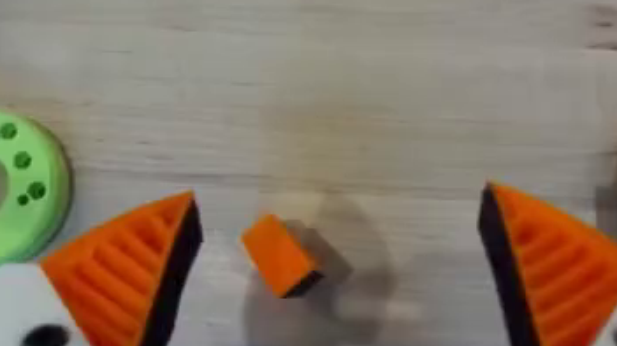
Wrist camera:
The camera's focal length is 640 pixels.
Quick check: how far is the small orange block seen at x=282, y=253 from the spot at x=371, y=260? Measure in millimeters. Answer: 87 mm
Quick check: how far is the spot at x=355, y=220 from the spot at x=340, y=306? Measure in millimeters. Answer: 48 mm
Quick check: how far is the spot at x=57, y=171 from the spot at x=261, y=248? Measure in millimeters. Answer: 138 mm
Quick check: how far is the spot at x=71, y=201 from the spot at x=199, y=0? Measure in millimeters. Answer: 140 mm
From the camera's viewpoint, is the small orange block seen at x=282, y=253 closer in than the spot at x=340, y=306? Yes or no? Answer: Yes
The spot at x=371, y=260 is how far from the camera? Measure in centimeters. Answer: 35.2 cm
